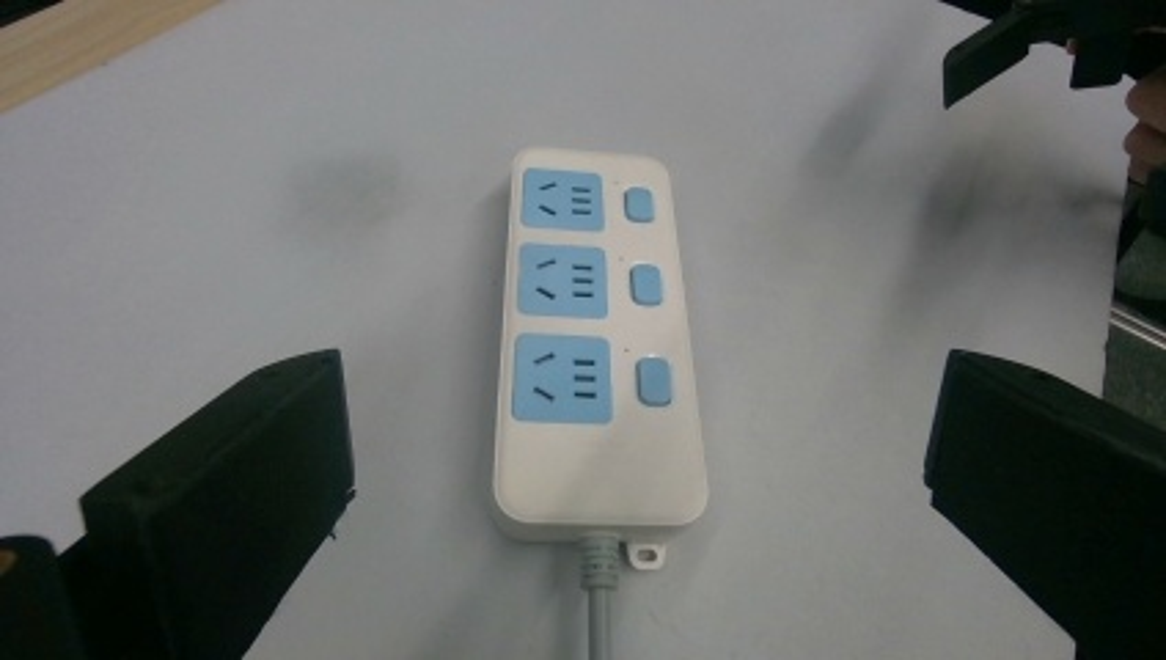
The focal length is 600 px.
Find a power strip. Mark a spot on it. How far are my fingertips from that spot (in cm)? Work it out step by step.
Where the fingertips would meet: pixel (634, 369), depth ≈ 11.4 cm
Power strip: pixel (598, 438), depth ≈ 20.1 cm
Ahead = object depth − fingertip depth = 20.1 − 11.4 = 8.7 cm
Right of the fingertips ≈ -0.5 cm
Down from the fingertips ≈ 2.9 cm
Total distance = √(ahead² + right² + down²) = √(8.7² + (-0.5)² + 2.9²) = 9.2 cm
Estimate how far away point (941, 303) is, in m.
0.28
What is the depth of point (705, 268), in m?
0.28
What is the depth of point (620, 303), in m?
0.23
